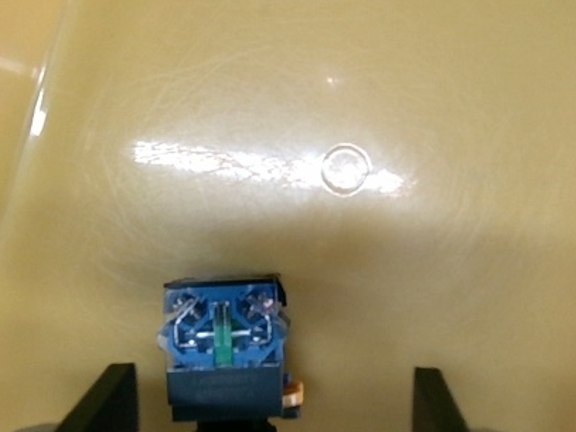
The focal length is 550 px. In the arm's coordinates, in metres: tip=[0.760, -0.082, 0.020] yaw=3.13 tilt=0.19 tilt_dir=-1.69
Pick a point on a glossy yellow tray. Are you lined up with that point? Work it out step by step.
Glossy yellow tray: pixel (439, 85)
Going straight down, the gripper lands at: (278, 387)
Error right in the picture ≈ 0.055 m
Error up in the picture ≈ 0.096 m
Picture right, in the arm's axes = (cos(yaw), sin(yaw)) = (cos(3.13), sin(3.13)) = (-1.000, 0.012)
Picture up, in the arm's axes = (-sin(yaw), cos(yaw)) = (-0.012, -1.000)
Move = error right * picture right + error up * picture up = 0.055 * (-1.000, 0.012) + 0.096 * (-0.012, -1.000) = (-0.056, -0.095) m
Goal = tip + move = (0.760, -0.082) + (-0.056, -0.095) = (0.704, -0.177) m
Distance to move = sqrt((-0.056)^2 + (-0.095)^2) = 0.110 m
Lined up (within 0.02 m)? 0.110 >= 0.02, so no
